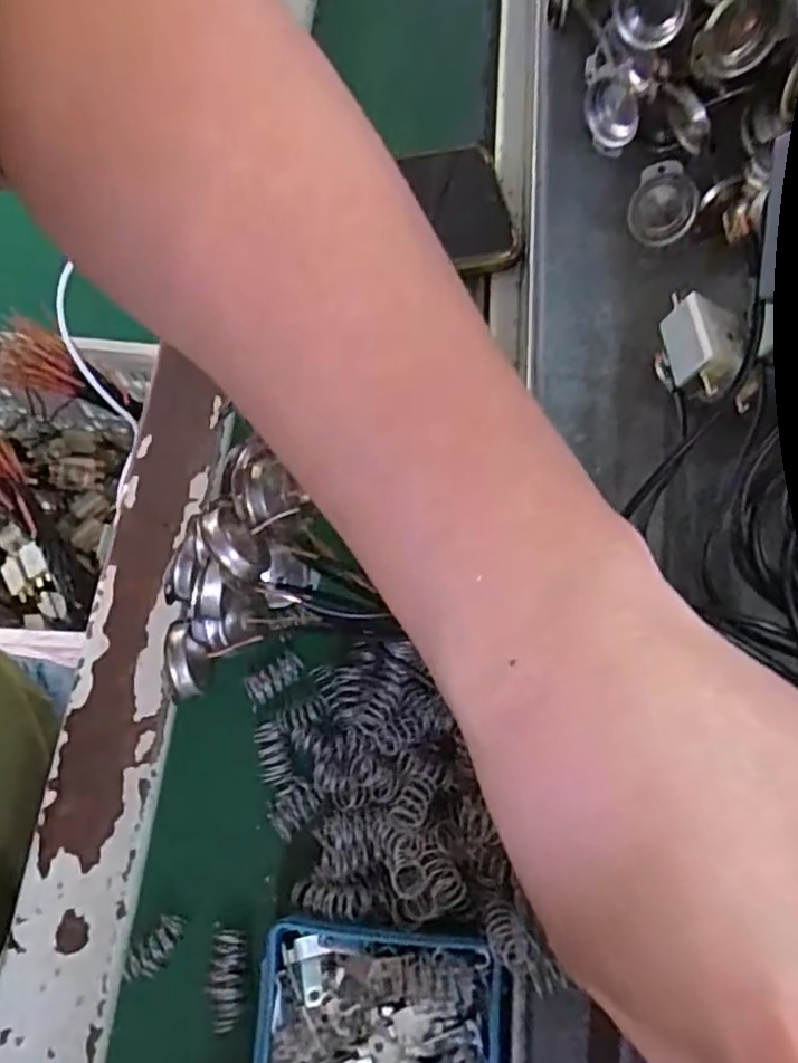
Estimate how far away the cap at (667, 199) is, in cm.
30.7
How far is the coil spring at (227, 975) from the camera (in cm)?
23.2
